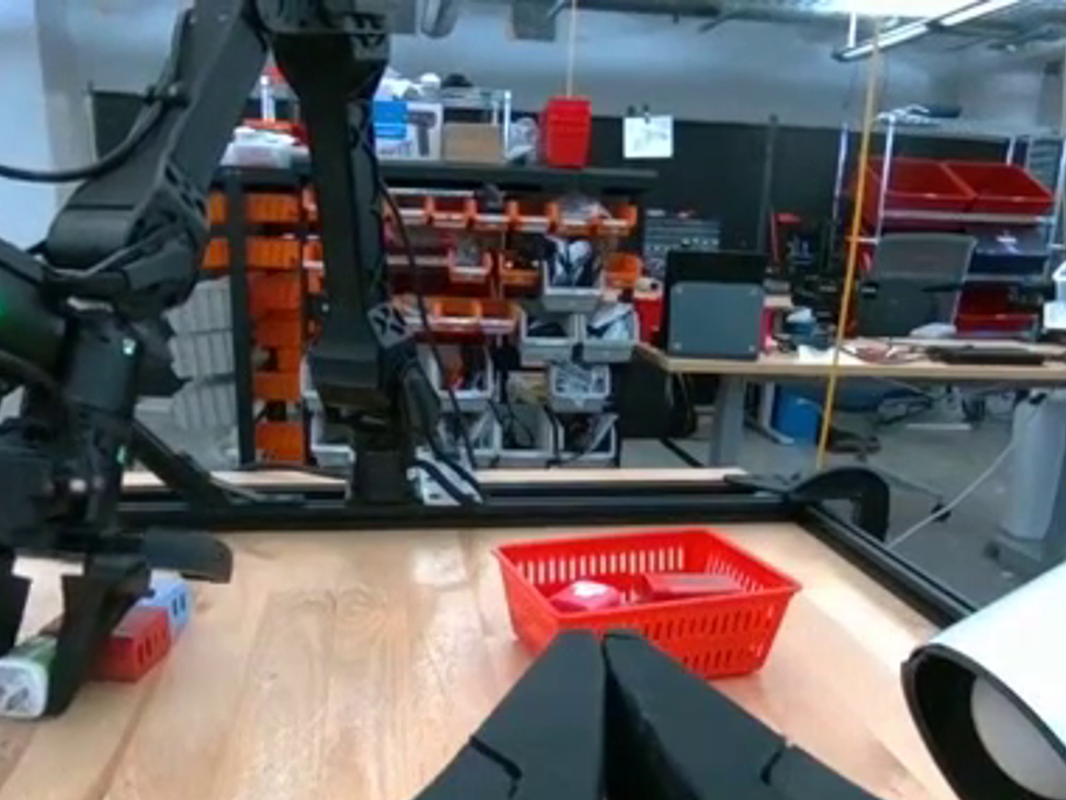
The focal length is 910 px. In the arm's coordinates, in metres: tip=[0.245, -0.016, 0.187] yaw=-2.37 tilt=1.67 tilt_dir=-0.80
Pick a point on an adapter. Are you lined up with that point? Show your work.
Adapter: pixel (26, 680)
Spot straight below the gripper: below the picture
Gap right in the picture ≈ -0.251 m
Gap up in the picture ≈ 0.321 m
Picture right, in the arm's axes = (cos(yaw), sin(yaw)) = (cos(-2.37), sin(-2.37)) = (-0.717, -0.697)
Picture up, in the arm's axes = (-sin(yaw), cos(yaw)) = (0.697, -0.717)
Move = gap right * picture right + gap up * picture up = -0.251 * (-0.717, -0.697) + 0.321 * (0.697, -0.717) = (0.404, -0.055) m
New position = tip + move = (0.245, -0.016) + (0.404, -0.055) = (0.649, -0.071) m
Distance to move = sqrt(0.404^2 + (-0.055)^2) = 0.408 m
Lined up (within 0.02 m)? 0.408 >= 0.02, so no
